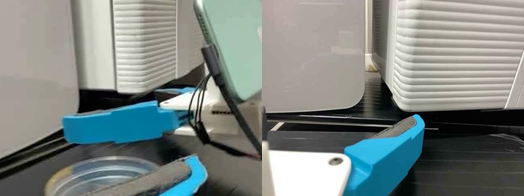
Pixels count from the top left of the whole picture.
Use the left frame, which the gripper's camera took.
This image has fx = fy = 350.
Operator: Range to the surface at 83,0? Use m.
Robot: 0.540 m
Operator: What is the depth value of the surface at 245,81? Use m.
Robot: 0.238 m
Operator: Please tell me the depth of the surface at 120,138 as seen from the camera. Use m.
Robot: 0.354 m
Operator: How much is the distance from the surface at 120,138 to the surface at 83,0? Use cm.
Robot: 27.0 cm
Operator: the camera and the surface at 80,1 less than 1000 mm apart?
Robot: Yes
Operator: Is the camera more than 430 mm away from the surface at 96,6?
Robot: Yes
